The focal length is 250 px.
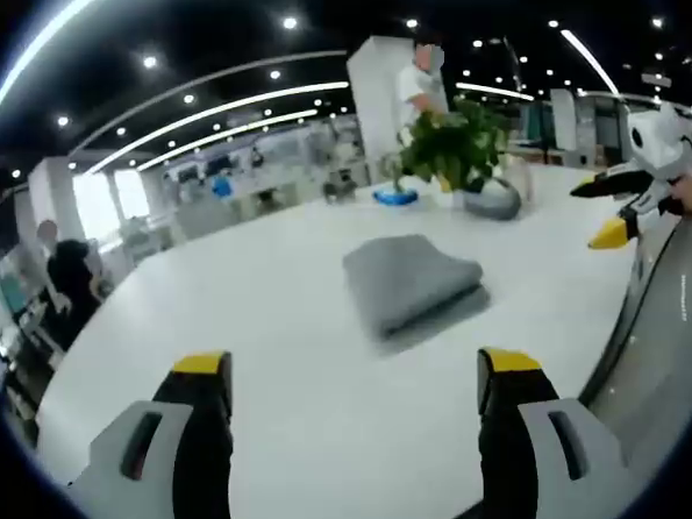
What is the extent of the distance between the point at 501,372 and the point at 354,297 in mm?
310

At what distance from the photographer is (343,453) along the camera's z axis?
6.65 inches

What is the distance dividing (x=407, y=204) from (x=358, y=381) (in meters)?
0.712

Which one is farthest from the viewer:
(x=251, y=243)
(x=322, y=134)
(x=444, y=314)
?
(x=322, y=134)

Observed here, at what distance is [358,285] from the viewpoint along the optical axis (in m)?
0.378

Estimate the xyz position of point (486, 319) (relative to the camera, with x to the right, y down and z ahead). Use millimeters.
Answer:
(182, 80, 279)

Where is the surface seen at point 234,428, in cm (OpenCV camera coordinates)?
(-12.0, 18.2, 19.9)

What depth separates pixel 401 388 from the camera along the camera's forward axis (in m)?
0.225

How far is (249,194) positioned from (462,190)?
3115mm

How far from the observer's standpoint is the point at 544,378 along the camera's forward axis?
2.54 inches

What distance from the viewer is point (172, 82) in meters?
2.475

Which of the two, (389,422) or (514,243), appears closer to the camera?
(389,422)

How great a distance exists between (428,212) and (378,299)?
48.8 centimetres

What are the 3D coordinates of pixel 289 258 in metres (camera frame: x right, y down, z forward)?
(-0.142, -0.001, 0.606)

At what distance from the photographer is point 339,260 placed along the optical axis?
542mm

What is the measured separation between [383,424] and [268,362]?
0.169m

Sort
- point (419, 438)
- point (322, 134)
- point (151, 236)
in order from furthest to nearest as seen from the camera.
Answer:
point (322, 134), point (151, 236), point (419, 438)

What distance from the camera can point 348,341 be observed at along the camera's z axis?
1.005 feet

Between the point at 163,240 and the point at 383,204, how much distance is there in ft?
8.489

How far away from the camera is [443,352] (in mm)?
254

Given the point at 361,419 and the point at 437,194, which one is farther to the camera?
the point at 437,194

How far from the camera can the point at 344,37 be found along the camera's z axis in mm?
3077

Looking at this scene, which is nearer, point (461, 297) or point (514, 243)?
point (461, 297)
